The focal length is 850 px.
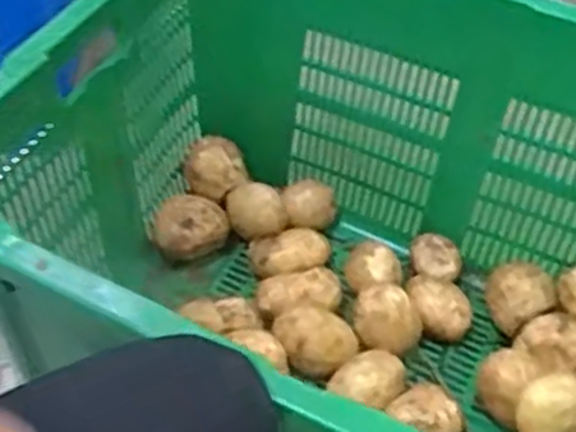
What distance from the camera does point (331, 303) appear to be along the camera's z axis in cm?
90.1

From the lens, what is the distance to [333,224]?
1047 mm

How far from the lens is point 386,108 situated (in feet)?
3.066

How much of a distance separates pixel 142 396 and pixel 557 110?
552mm

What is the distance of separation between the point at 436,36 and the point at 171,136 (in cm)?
32.7

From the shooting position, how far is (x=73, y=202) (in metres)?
0.825

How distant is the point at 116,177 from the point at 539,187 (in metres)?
0.564

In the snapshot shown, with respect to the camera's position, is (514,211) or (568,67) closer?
(568,67)

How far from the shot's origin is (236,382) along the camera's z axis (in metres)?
0.457

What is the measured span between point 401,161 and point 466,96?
123 mm

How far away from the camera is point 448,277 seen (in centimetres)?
96.4

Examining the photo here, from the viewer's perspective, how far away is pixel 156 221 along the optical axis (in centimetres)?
95.5

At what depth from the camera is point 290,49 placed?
1233 millimetres

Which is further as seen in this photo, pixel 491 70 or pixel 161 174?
pixel 161 174

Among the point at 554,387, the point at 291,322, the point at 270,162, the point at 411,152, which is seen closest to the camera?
the point at 554,387

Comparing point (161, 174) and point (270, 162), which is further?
point (270, 162)

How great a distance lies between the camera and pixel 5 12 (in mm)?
957

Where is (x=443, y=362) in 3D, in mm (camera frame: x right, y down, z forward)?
(166, 154, 929)

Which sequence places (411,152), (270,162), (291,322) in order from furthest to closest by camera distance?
(270,162)
(411,152)
(291,322)

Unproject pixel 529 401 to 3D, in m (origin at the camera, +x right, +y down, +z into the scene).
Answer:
(0.219, 0.167, 0.797)

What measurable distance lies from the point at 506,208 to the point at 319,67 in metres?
0.257

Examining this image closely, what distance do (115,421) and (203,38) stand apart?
840 millimetres

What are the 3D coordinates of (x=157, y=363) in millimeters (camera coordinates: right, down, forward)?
(-69, 77, 455)
